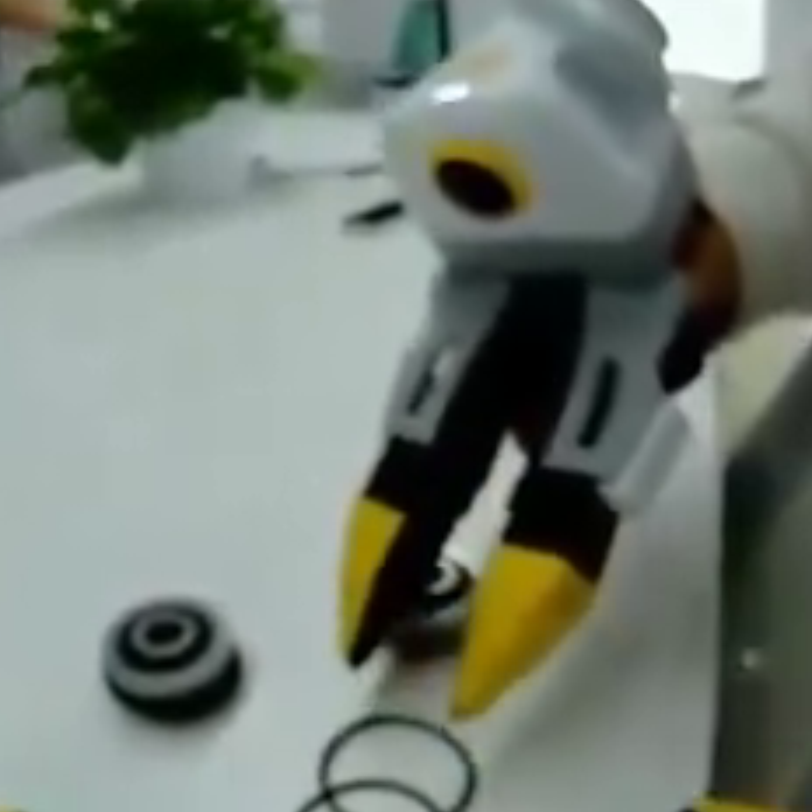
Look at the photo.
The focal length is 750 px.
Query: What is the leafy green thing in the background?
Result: A potted plant
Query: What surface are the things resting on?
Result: A white tabletop
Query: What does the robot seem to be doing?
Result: Reaching for a striped round object
Query: For my depth test, please say which of the potted plant at (162, 54) and the thing at (173, 659) is the farther object.
Result: The potted plant.
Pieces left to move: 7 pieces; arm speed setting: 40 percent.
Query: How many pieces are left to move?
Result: 7 pieces
Query: Check whether the width of the thing at (173, 659) is under 3 centimetres.
Result: No.
